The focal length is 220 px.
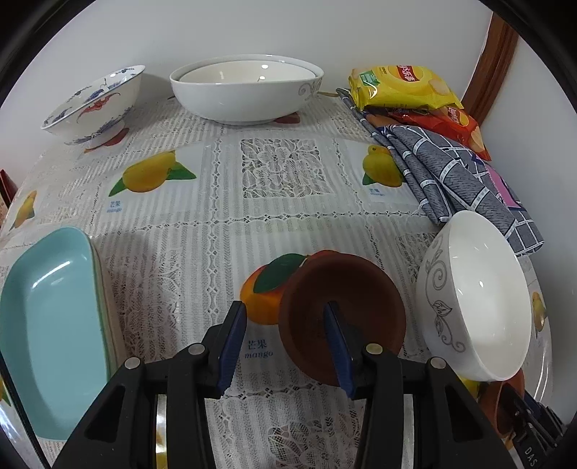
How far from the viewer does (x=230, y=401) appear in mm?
101

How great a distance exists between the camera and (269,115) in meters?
0.207

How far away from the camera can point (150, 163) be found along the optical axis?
0.174 meters

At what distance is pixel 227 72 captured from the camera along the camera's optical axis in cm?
25.0

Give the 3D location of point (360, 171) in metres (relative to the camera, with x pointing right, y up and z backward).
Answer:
(0.078, 0.081, -0.209)

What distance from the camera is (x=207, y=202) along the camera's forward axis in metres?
0.167

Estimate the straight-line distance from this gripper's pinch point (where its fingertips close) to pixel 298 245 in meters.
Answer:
0.047

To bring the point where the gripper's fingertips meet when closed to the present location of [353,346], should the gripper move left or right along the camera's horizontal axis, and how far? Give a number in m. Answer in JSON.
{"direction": "right", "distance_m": 0.027}

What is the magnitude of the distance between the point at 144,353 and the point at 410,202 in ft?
0.856

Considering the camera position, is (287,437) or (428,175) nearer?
(287,437)

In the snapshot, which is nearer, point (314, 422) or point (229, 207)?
point (314, 422)

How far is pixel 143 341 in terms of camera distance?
11.0 cm

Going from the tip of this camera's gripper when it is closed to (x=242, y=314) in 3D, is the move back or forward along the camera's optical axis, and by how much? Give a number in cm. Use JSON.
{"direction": "back", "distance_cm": 2.2}

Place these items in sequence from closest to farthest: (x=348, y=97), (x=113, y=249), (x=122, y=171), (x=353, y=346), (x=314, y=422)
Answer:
(x=353, y=346) → (x=314, y=422) → (x=113, y=249) → (x=122, y=171) → (x=348, y=97)

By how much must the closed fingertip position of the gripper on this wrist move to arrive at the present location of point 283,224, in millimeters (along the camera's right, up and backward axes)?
(-1, 54, -34)

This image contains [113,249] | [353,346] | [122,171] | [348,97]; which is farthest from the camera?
[348,97]

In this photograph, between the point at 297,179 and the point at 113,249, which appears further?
the point at 297,179

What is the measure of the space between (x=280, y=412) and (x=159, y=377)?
0.240 ft

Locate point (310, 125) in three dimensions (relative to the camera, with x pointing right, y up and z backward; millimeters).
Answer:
(33, 160, -249)

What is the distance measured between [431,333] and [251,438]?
0.119 meters

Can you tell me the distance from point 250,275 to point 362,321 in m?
0.076

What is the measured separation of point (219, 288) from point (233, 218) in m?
0.056

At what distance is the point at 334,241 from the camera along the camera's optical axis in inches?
6.37

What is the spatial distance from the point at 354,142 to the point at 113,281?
0.891 feet

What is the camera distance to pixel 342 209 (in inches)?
7.05

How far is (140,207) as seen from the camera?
0.157m

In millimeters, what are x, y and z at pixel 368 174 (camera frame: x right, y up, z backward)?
(86, 80, -210)
